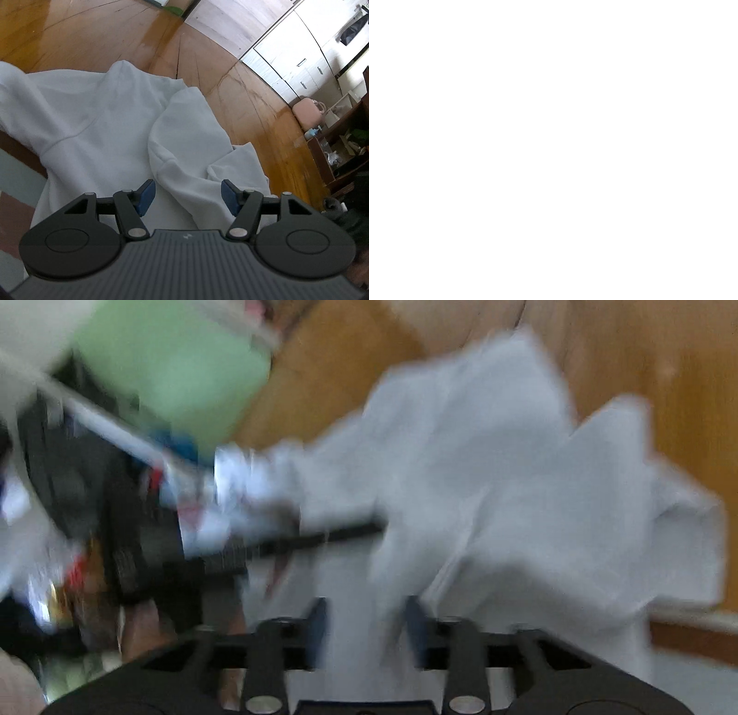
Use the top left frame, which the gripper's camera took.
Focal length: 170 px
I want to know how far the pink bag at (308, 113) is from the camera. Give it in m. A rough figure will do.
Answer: approximately 1.13 metres
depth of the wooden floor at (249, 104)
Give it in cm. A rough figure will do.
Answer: approximately 58 centimetres
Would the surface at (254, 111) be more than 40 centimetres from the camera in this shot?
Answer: yes
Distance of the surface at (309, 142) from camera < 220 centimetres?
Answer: yes
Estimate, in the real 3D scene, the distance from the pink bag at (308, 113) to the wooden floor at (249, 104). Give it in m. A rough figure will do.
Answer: approximately 0.93 metres
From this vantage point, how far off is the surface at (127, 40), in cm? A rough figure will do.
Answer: approximately 35 centimetres
